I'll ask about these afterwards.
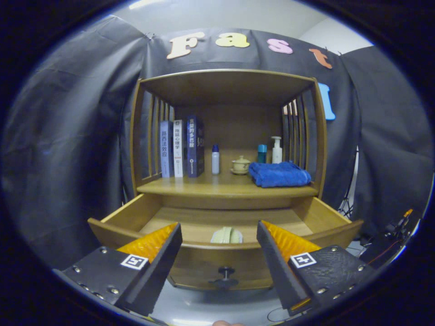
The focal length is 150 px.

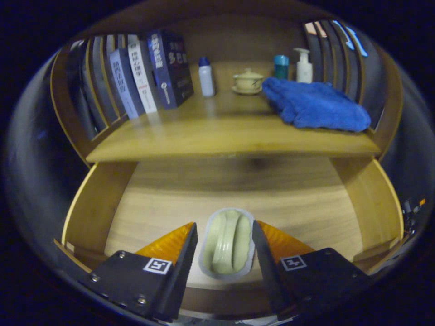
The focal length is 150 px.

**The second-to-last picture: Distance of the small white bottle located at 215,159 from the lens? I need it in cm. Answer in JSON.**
{"result_cm": 61.7}

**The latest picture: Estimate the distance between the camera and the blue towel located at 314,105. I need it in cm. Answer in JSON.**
{"result_cm": 16.3}

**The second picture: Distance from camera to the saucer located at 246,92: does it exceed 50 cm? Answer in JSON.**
{"result": false}

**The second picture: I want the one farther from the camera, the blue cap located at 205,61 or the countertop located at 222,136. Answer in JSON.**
{"result": "blue cap"}

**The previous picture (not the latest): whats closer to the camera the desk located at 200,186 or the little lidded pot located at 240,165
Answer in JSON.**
{"result": "desk"}

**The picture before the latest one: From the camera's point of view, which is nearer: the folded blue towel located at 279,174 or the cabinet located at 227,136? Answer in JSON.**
{"result": "folded blue towel"}

